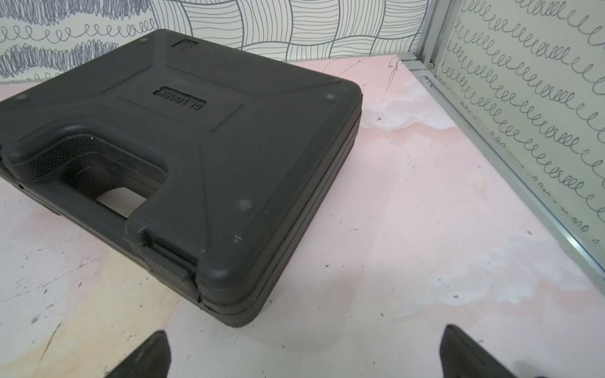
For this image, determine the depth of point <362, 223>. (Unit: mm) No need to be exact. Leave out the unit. 213
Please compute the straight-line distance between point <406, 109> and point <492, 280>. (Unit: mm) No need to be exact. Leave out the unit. 190
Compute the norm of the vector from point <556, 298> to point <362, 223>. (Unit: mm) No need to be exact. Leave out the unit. 132
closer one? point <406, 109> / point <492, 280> point <492, 280>
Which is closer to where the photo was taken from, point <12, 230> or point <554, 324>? point <554, 324>
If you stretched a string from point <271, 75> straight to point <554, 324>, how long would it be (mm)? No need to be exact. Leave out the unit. 252
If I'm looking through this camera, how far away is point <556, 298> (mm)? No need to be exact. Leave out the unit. 181
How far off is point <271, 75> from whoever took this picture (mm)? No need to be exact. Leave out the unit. 226
